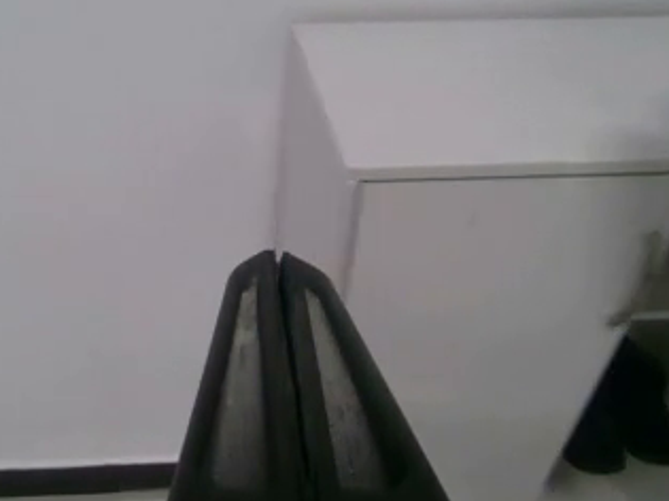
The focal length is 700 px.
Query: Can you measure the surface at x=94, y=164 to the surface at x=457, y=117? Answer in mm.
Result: 393 millimeters
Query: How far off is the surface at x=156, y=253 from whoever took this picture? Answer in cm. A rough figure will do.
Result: 81 centimeters
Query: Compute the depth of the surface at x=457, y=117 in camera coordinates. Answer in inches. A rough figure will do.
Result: 21 inches
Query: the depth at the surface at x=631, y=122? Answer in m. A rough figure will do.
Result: 0.56 meters
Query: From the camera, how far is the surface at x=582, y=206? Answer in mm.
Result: 526 millimeters
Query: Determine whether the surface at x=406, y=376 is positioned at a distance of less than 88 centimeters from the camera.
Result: yes
